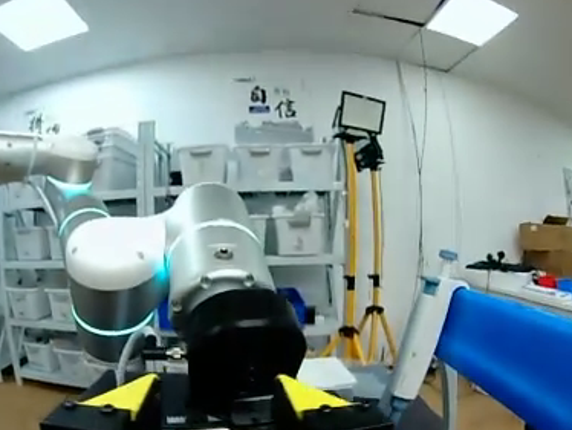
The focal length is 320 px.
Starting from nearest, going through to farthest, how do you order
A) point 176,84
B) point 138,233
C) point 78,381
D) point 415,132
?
point 138,233 < point 78,381 < point 176,84 < point 415,132

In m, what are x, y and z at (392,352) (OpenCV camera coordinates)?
(0.774, 0.905, 2.008)

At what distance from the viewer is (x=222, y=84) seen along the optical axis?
2.42 m

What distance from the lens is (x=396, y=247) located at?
246.9cm

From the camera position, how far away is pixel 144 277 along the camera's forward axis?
0.28m

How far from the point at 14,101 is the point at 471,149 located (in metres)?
4.39

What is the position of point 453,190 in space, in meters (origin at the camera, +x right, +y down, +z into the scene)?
(1.506, -0.263, 2.609)

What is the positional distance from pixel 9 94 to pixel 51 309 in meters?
2.28

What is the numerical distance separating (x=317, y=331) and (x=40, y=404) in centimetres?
189.2

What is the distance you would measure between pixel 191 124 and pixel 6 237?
5.808 ft

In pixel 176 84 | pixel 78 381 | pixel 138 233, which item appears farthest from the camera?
pixel 176 84

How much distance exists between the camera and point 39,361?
5.343 feet

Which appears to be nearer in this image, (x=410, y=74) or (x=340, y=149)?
(x=340, y=149)

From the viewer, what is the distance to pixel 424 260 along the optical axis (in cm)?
251.0

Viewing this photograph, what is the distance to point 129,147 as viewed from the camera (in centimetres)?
194.8

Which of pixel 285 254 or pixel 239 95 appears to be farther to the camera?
pixel 239 95

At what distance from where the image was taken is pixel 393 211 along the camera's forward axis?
8.174ft

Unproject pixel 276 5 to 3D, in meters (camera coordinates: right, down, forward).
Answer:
(0.013, -1.467, 1.916)

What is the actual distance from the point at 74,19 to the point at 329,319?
104.99 inches

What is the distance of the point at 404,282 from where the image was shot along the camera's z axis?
96.60 inches

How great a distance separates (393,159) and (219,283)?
253.6cm

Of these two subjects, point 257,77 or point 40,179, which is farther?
point 257,77

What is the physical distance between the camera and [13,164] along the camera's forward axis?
42.7 cm
